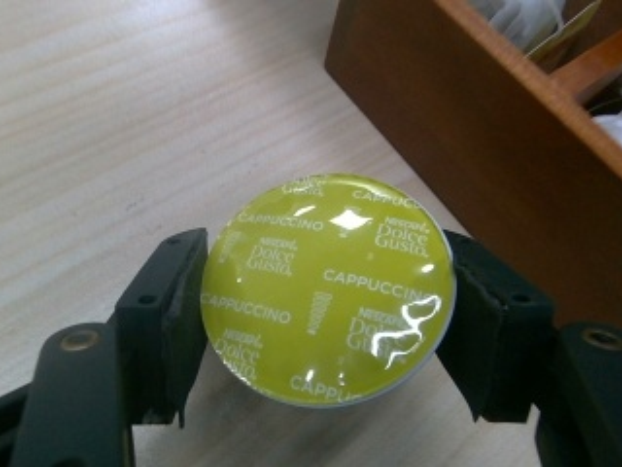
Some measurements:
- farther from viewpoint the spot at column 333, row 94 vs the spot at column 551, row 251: The spot at column 333, row 94.
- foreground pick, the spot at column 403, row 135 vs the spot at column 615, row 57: The spot at column 615, row 57.
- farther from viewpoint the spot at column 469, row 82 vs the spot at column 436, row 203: The spot at column 436, row 203.
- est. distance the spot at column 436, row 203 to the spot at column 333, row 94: 5.4 centimeters.
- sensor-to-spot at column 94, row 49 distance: 14.5 centimeters.
